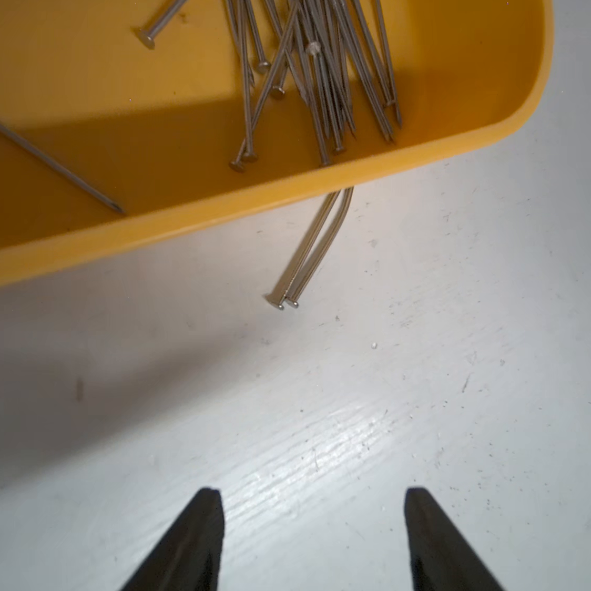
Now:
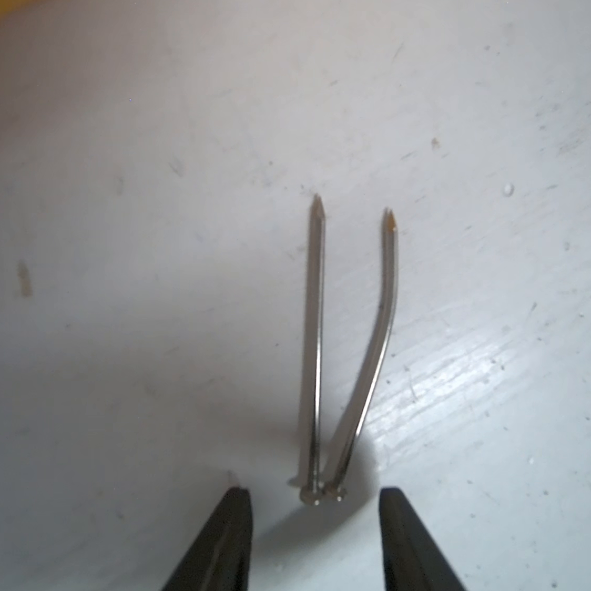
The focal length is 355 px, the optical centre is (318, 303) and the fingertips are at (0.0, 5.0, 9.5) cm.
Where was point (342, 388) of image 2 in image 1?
[274, 462]
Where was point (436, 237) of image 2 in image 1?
[334, 370]
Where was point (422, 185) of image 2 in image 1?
[329, 341]
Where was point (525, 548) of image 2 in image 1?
[378, 569]
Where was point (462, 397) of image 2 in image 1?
[345, 467]
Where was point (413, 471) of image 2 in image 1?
[313, 518]
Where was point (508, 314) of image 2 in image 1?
[372, 416]
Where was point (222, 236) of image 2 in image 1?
[212, 365]
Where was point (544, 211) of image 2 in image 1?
[392, 357]
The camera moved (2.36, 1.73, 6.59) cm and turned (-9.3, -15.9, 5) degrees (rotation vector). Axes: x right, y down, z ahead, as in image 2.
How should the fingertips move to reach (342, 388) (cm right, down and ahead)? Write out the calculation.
Same point in image 1: (274, 462)
Lens distortion: small
Corrected for the turn = (274, 462) rotated by (9.3, 15.9, -5) degrees = (384, 397)
Parallax in x = 384 − 342 = 42 px
Pixels from centre = 384 − 318 = 66 px
Depth = (focal length × move right − pixels from centre × move ahead) ÷ parallax = (355 × 2.36 − 66 × 6.59) ÷ 42 = (837.8 − 434.94) ÷ 42 = 402.86 ÷ 42 = 9.6 cm
Right of the camera = (x − centre x) × depth ÷ focal length = (342 − 318) × 9.6 ÷ 355 = 0.6 cm
Down from the camera = (y − centre y) × depth ÷ focal length = (388 − 303) × 9.6 ÷ 355 = 2.3 cm
From the fingertips = (right, down, depth) − fingertips = (0.6, 2.3, 9.6) − (0.0, 5.0, 9.5) = (0.6, -2.7, 0.1) cm
If I closed now, would that point be between the fingertips? no
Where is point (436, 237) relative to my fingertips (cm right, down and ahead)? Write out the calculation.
Same point in image 1: (334, 370)
Lens distortion: small, but non-square pixels can throw off triangulation
Depth ≈ 9.8 cm
Right of the camera = (x − centre x) × depth ÷ focal length = (436 − 318) × 9.8 ÷ 355 = 3.3 cm
Down from the camera = (y − centre y) × depth ÷ focal length = (237 − 303) × 9.8 ÷ 355 = -1.8 cm
From the fingertips = (right, down, depth) − fingertips = (3.3, -1.8, 9.8) − (0.0, 5.0, 9.5) = (3.3, -6.8, 0.3) cm
If I closed now, would that point be between the fingertips? no
